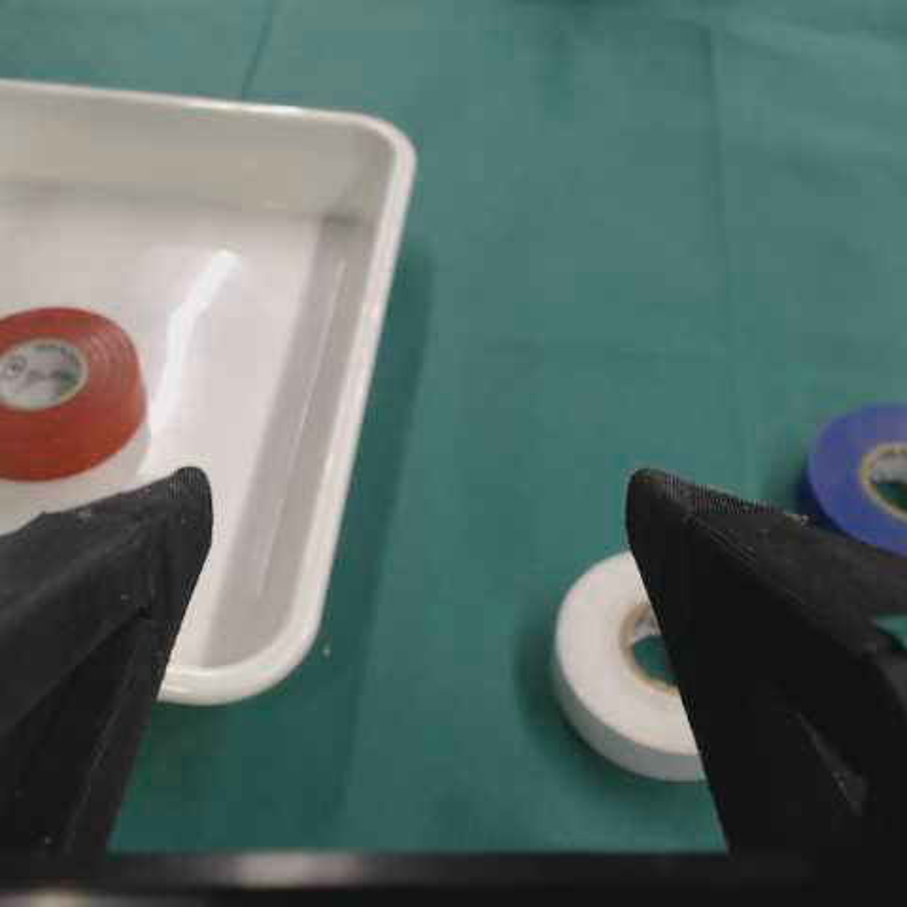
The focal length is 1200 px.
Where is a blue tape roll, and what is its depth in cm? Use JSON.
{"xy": [873, 448], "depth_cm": 44.4}
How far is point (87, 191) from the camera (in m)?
0.555
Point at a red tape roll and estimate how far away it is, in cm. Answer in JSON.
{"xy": [42, 397], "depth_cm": 44.5}
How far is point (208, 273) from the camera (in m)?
0.523
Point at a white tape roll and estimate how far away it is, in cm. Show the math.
Position in the image: (622, 709)
Edges: (580, 581), (644, 773)
Apparent size = √((644 − 580)² + (773 − 581)²) = 202 px
Actual size ≈ 6.5 cm
Distance from the camera = focal length × actual size ÷ apparent size = 1200 × 6.5 ÷ 202 = 38.6 cm
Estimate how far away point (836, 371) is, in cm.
49.5
